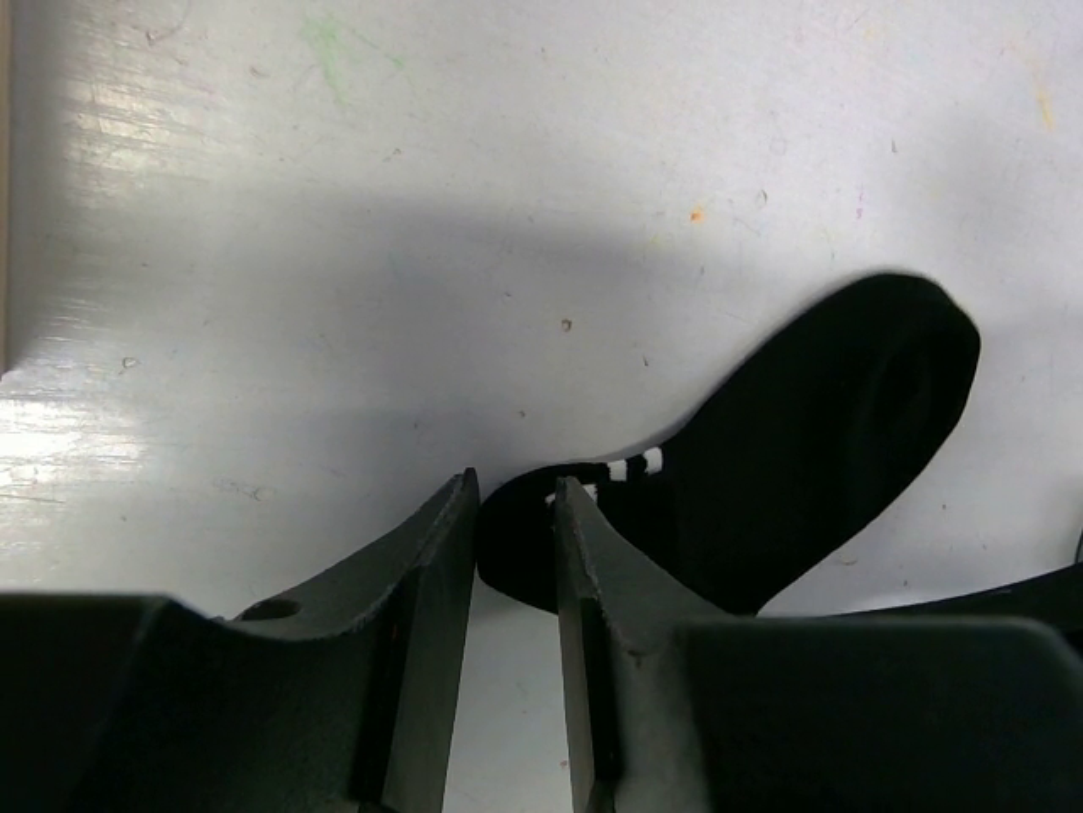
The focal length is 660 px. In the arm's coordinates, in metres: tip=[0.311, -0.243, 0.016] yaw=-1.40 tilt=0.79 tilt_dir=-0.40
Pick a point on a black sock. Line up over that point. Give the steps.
Black sock: at (813, 441)
Spot straight below the gripper: (499, 479)
Gap right in the image ≈ 0.097 m
Gap up in the image ≈ -0.002 m
Image right, in the arm's axes = (cos(yaw), sin(yaw)) = (cos(-1.40), sin(-1.40)) = (0.170, -0.985)
Image up, in the arm's axes = (-sin(yaw), cos(yaw)) = (0.985, 0.170)
Move = gap right × image right + gap up × image up = 0.097 × (0.170, -0.985) + (-0.002) × (0.985, 0.170) = (0.015, -0.096) m
Goal = tip + move = (0.311, -0.243) + (0.015, -0.096) = (0.326, -0.339) m
Length of the move = √(0.015² + (-0.096)²) = 0.097 m
Lined up before moving (within 0.02 m)? 0.097 ≥ 0.02, so no
